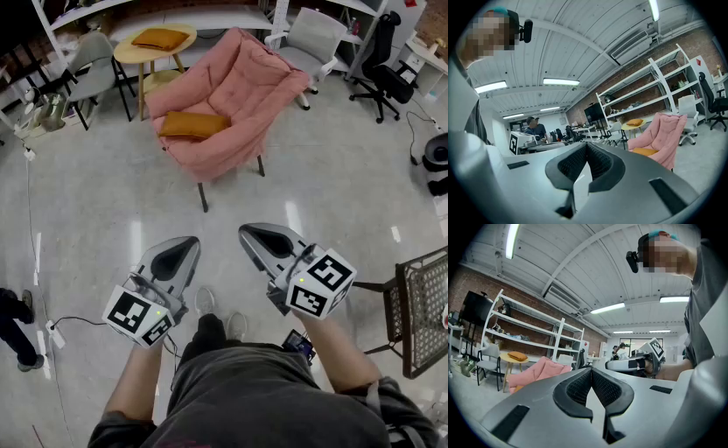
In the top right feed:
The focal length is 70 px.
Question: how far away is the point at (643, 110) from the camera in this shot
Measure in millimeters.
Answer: 1928 mm, roughly.

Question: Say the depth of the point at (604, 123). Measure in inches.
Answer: Depth: 125.3 in.

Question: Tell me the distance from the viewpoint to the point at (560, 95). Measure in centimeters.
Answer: I'd estimate 359.6 cm.

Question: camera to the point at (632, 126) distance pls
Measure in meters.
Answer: 1.227 m.

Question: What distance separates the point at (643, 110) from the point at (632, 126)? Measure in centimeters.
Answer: I'd say 128.7 cm.

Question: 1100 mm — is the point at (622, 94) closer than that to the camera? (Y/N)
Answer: N

